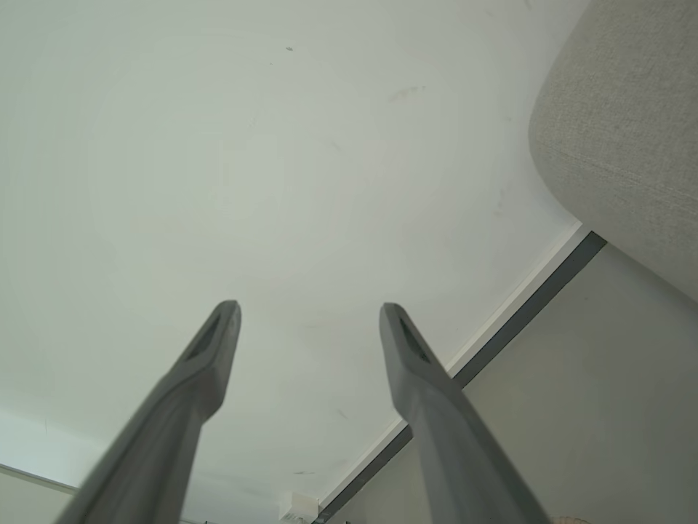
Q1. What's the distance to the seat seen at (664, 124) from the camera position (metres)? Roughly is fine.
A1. 0.24 metres.

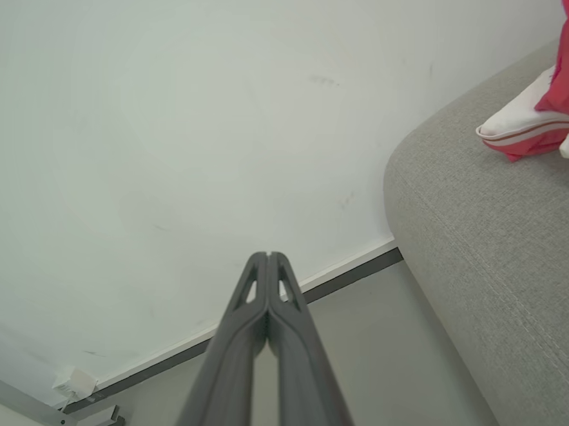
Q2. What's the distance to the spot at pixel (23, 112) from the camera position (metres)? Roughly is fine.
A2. 0.54 metres.

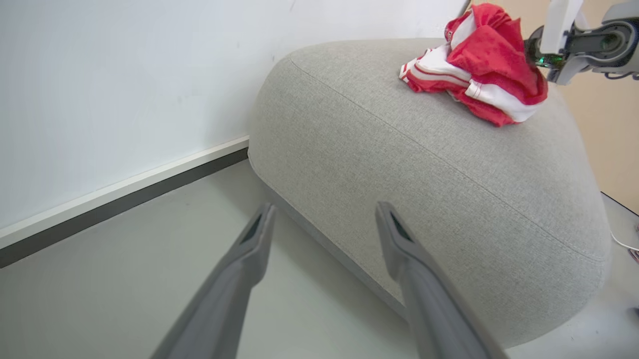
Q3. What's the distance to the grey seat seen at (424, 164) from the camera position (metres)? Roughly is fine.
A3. 0.30 metres.

